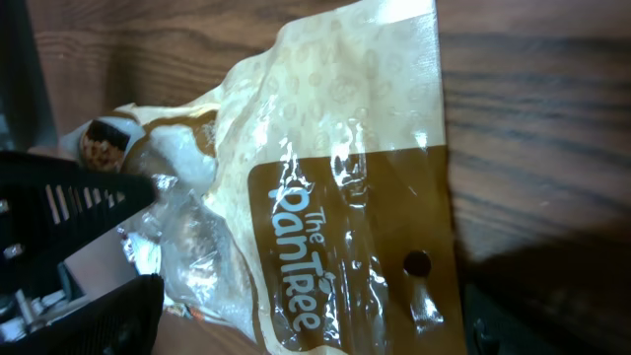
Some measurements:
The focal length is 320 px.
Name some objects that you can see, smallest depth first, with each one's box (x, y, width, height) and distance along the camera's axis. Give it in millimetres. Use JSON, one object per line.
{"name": "brown snack bag", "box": [119, 0, 346, 355], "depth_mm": 105}
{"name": "clear plastic wrapper", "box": [118, 175, 136, 163], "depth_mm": 168}

